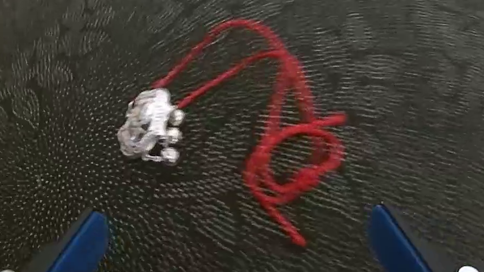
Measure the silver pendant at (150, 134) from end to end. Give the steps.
Actual size ≈ 3.3 cm
Edges: (145, 160), (160, 88)
Size in the image = √((160 − 145)² + (160 − 88)²) = 74 px
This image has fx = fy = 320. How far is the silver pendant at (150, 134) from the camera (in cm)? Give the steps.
Distance = focal length × actual size / size in the image = 320 × 3.3 / 74 = 14.3 cm
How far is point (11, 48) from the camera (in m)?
0.18
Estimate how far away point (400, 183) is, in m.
0.13
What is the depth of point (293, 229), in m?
0.12
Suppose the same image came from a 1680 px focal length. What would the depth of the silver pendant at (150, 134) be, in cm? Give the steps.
Distance = focal length × actual size / size in the image = 1680 × 3.3 / 74 = 74.9 cm
